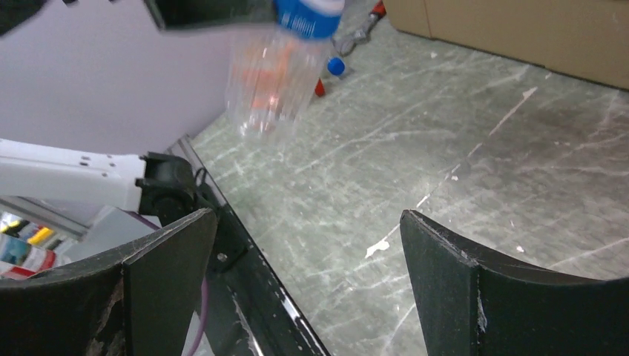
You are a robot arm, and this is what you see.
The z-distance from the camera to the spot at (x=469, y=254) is 8.9 cm.
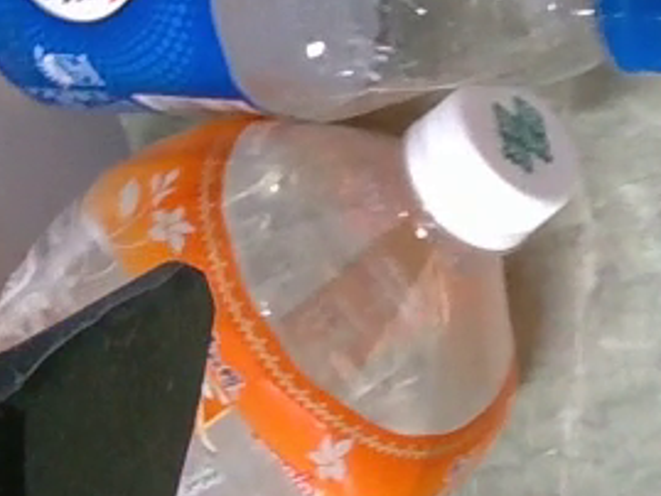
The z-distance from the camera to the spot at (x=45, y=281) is 26.2 cm.
